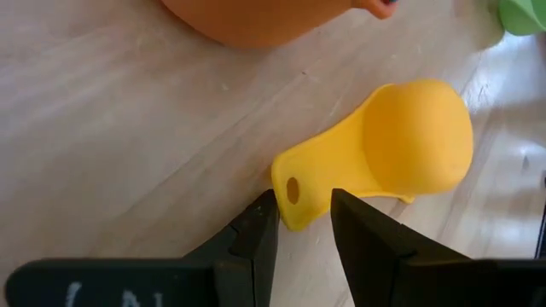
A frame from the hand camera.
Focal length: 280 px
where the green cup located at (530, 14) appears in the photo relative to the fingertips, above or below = Above.
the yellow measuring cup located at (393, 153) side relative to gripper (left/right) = Right.
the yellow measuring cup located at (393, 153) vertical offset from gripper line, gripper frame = Up 1.2cm.
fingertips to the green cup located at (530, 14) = Right 24.8cm, up 9.6cm, forward 21.5cm.
